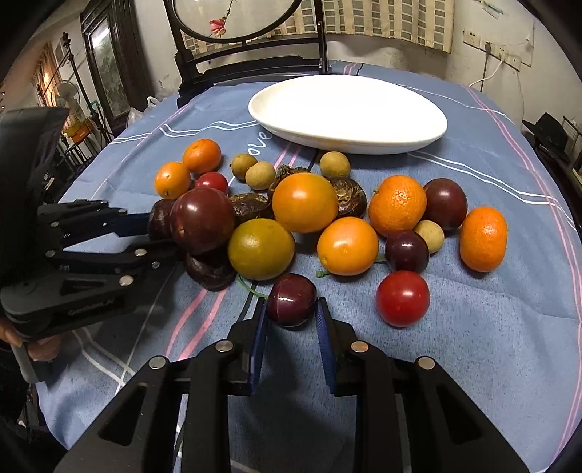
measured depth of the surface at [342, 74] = 16in
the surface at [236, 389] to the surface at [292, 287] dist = 2in
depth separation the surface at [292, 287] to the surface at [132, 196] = 4in
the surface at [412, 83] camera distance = 14in
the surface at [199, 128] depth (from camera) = 12in
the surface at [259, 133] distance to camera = 10in
